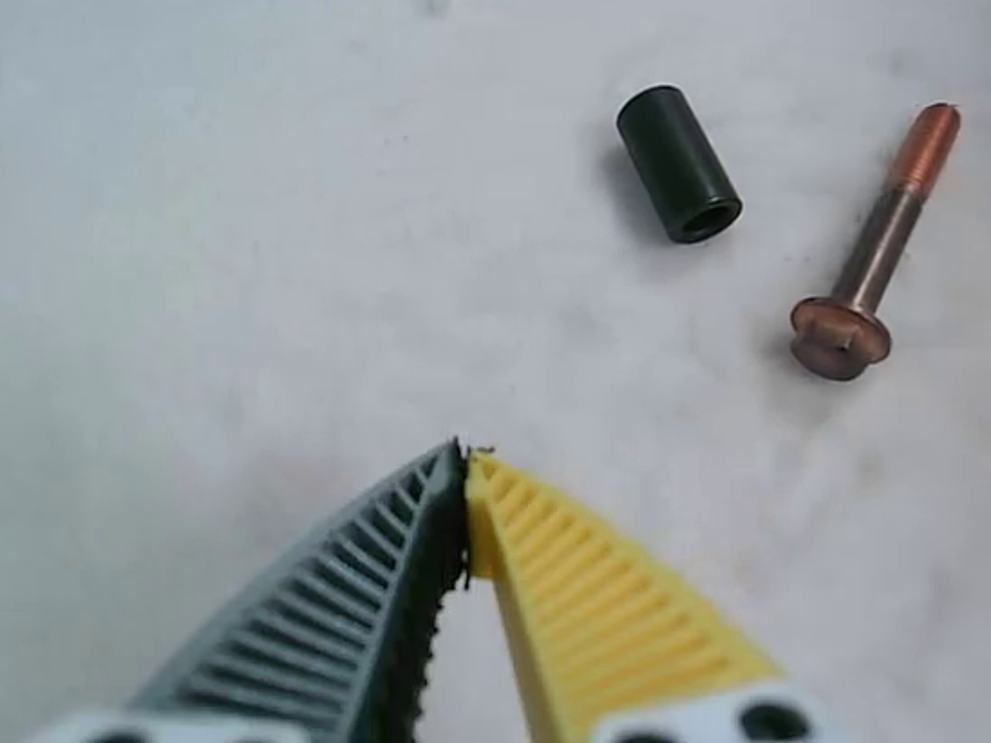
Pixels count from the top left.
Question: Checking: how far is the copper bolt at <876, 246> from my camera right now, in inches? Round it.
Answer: 7

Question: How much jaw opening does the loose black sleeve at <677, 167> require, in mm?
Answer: 18

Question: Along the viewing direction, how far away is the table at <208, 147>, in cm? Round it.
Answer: 23

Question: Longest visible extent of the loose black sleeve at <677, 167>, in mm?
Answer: 38

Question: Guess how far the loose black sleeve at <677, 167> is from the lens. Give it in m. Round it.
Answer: 0.19

